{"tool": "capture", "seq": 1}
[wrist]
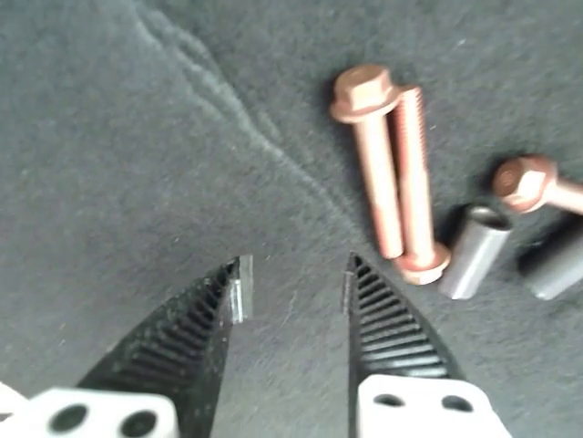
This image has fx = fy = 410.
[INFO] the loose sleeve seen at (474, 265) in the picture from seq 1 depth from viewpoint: 14.3 centimetres.
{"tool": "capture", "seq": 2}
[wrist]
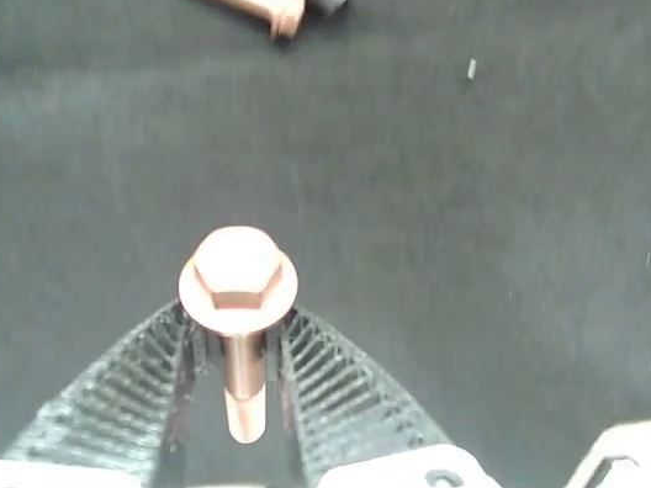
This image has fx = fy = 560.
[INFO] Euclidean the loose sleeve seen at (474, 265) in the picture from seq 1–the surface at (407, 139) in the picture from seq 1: 5.4 centimetres.
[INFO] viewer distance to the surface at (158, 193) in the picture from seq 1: 15.0 centimetres.
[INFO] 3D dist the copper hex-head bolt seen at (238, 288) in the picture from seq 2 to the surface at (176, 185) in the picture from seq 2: 15.0 centimetres.
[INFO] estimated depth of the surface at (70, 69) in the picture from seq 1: 13.0 centimetres.
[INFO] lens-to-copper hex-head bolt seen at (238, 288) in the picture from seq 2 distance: 10.2 centimetres.
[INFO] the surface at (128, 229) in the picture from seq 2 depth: 24.0 centimetres.
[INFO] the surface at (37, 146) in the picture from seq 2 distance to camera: 23.1 centimetres.
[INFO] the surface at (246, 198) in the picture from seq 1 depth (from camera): 14.9 centimetres.
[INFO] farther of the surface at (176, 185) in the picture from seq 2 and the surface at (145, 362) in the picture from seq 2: The surface at (176, 185) in the picture from seq 2.
